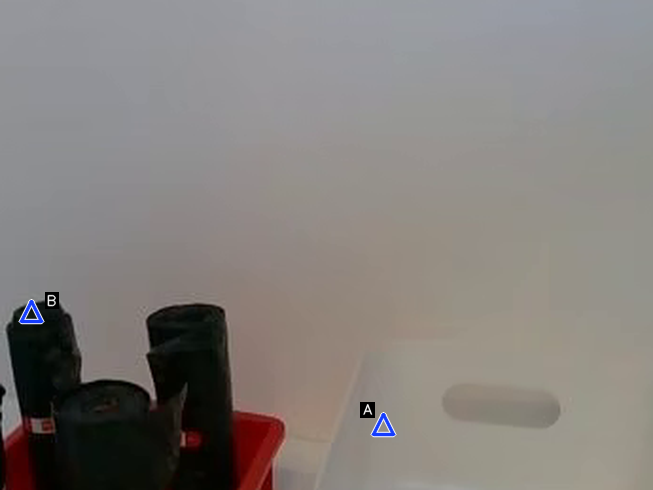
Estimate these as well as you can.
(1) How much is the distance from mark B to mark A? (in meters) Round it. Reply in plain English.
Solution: About 0.25 meters apart.
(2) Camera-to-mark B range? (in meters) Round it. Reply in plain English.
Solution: I'd estimate 0.44 meters.
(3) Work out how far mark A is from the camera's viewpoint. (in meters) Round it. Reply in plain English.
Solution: 0.53 meters from the camera.
